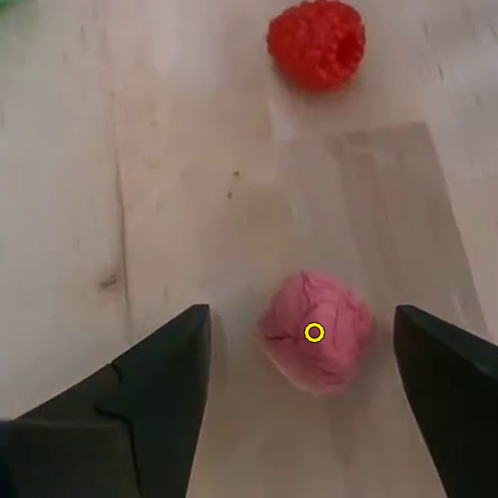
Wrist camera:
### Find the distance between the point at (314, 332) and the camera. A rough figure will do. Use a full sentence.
The point at (314, 332) sits 9 cm from the camera.

